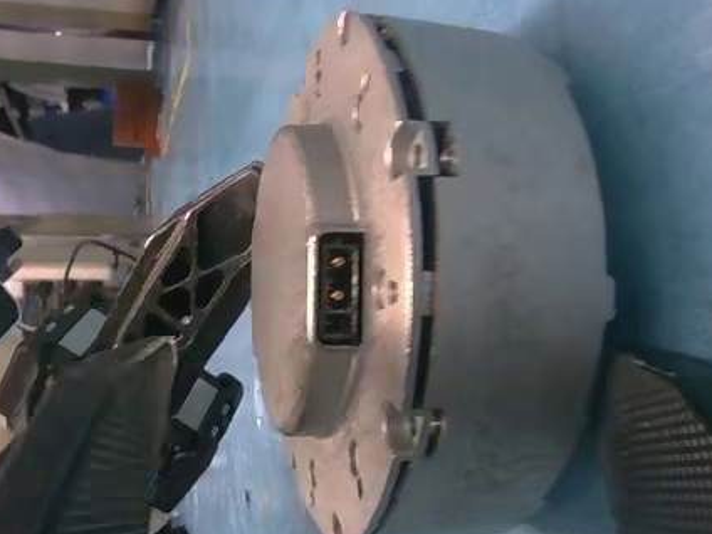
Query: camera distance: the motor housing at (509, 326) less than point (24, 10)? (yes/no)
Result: Yes
